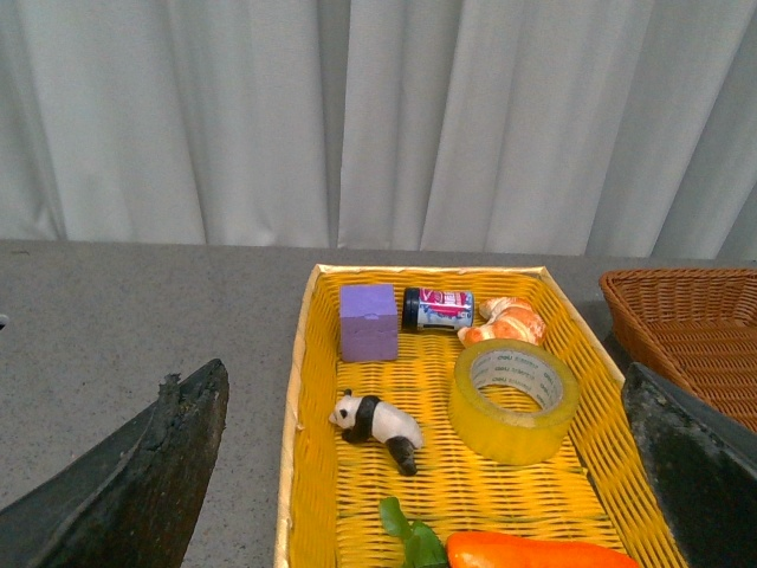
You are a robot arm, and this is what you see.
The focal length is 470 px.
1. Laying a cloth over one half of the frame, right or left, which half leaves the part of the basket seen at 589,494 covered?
right
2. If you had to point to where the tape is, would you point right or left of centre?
right
